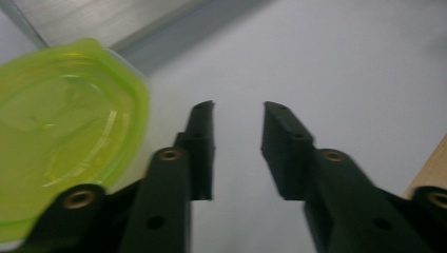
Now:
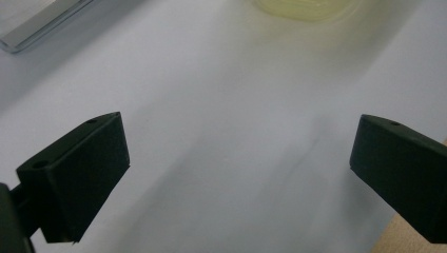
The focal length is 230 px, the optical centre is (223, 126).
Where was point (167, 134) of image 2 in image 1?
hidden
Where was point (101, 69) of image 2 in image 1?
[153, 104]
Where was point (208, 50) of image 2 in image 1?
[242, 101]
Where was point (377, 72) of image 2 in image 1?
[365, 136]
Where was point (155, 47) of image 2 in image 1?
[199, 92]
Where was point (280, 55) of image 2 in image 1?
[297, 113]
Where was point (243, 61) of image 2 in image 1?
hidden
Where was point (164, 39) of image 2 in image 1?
[206, 86]
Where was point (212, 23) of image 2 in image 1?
[245, 79]
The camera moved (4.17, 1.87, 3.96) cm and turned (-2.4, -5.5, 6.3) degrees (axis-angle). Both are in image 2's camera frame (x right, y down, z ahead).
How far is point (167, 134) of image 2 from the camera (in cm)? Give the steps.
In image 1: hidden, so can't triangulate
Depth by eye ≈ 13.0 cm
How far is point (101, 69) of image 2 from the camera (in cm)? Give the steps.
In image 1: (153, 104)
Lens distortion: small
Corrected for the turn = (153, 104) rotated by (2.4, 5.5, -6.3) degrees = (174, 101)
Disparity in x = 174 - 101 = 73 px
Pixels from centre = 174 - 223 = -49 px
Depth = (focal length * move right - pixels from centre * move ahead) / disparity = (230 * 4.17 - (-49) * 3.96) / 73 = (959.1 - (-194.04)) / 73 = 1153.14 / 73 = 15.8 cm
